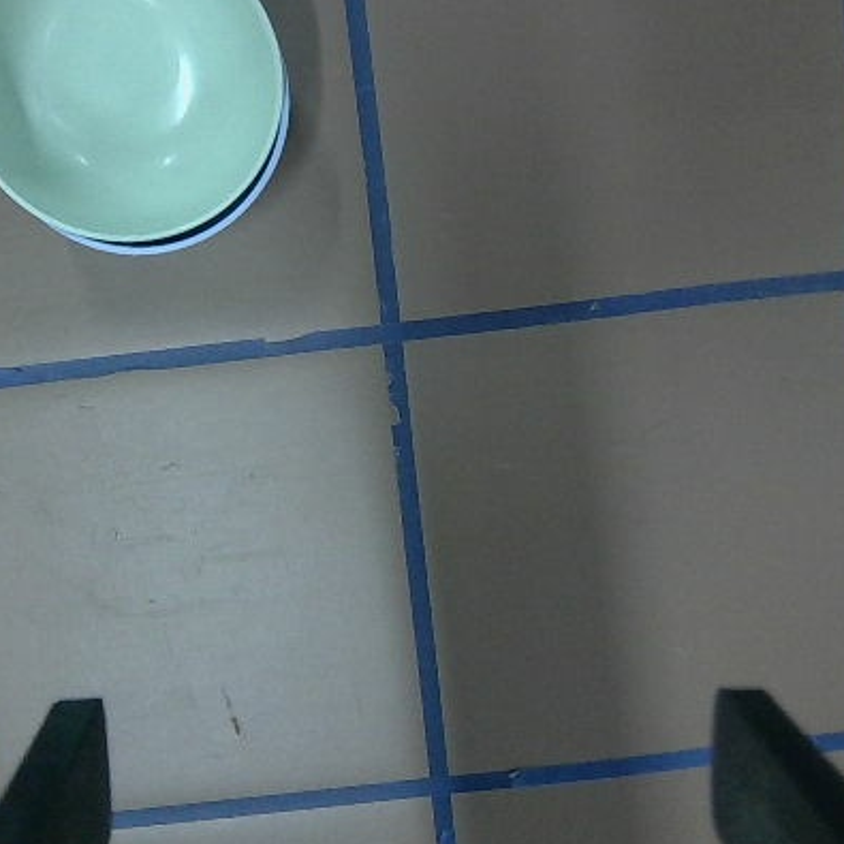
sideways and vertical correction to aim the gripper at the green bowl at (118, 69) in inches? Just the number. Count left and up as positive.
[+4.5, +6.3]
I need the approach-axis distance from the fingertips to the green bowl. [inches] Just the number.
13.2
